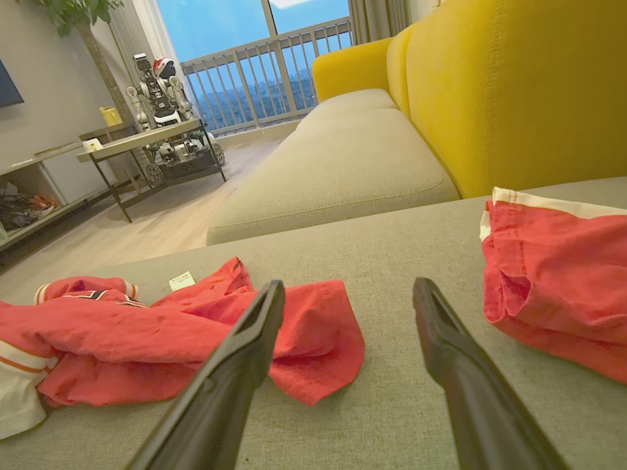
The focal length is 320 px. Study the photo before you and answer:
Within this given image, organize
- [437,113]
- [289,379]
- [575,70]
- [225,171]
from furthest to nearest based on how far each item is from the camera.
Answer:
[225,171] → [437,113] → [575,70] → [289,379]

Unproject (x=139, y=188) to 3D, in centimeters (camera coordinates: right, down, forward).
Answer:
(-142.1, -38.2, 278.3)

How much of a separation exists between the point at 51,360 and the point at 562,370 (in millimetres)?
374

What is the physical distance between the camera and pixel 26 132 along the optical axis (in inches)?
93.05

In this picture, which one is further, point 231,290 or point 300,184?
point 300,184

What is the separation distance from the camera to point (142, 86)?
98.94 inches

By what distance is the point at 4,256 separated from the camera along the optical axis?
2173 millimetres

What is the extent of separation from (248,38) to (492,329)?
3.71m

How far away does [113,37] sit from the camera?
3.08 meters

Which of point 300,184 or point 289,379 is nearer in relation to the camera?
point 289,379

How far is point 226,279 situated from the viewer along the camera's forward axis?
34.3 cm

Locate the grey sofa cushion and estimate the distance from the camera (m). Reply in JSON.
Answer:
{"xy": [382, 417], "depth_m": 0.191}

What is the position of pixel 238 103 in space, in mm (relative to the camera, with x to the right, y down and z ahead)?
(-802, -1416, 3566)

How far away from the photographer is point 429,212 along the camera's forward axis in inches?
15.81

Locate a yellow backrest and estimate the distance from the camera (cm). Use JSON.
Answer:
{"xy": [531, 84], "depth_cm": 42.7}

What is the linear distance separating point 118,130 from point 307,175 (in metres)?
2.47

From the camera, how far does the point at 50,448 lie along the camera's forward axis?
0.24 m

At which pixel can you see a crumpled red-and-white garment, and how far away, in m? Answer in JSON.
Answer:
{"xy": [121, 339], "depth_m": 0.245}

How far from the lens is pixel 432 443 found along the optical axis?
6.69 inches

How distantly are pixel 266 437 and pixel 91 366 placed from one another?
0.17m
